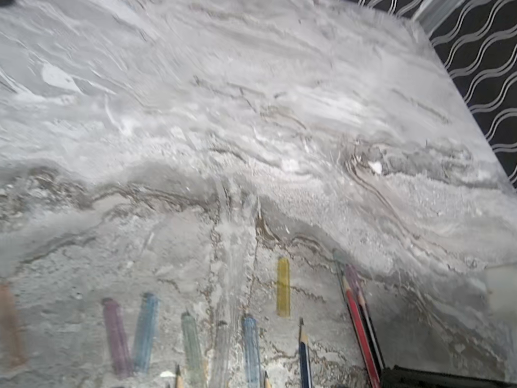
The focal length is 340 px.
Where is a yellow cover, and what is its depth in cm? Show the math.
Location: (284, 287)
Endpoints: (282, 256), (283, 317)
Size in pixels = √((283 − 282)² + (317 − 256)²) = 61 px
True size ≈ 4.9 cm
Depth = focal length × true size ÷ size in pixels = 340 × 4.9 ÷ 61 = 27.3 cm
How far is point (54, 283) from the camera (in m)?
0.220
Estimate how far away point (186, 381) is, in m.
0.227
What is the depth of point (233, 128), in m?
0.340
